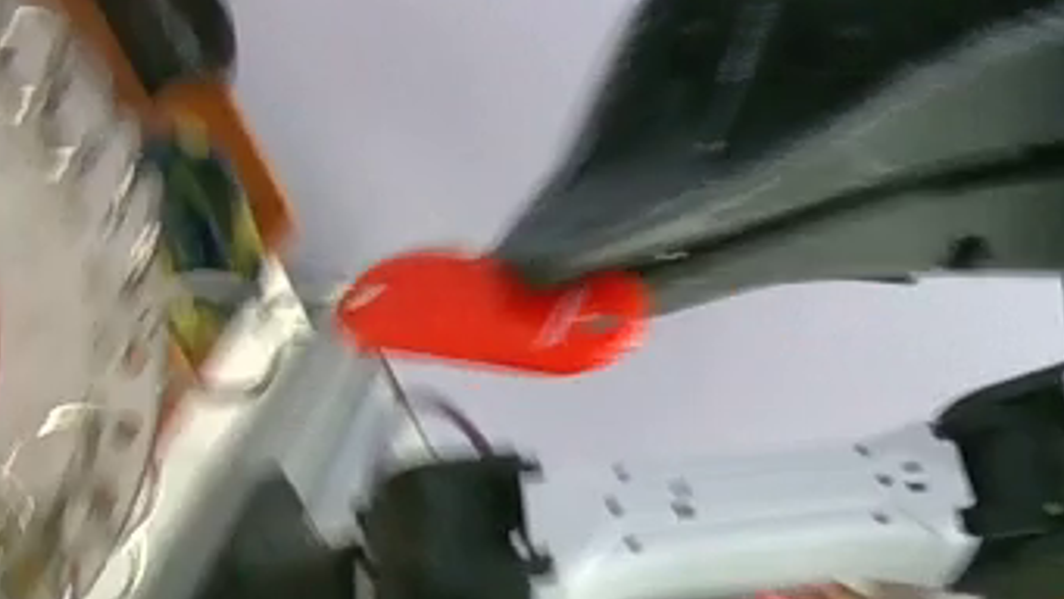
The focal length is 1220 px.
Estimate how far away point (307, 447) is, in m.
0.667
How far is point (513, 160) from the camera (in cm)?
74.9
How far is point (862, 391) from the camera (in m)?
0.840
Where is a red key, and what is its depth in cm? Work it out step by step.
Pixel: (435, 304)
Edge pixels: (349, 296), (643, 331)
Size in the image = √((643 - 349)² + (331 - 296)²) = 296 px
Actual size ≈ 4.5 cm
Distance from the camera = focal length × actual size / size in the image = 1220 × 4.5 / 296 = 18.5 cm
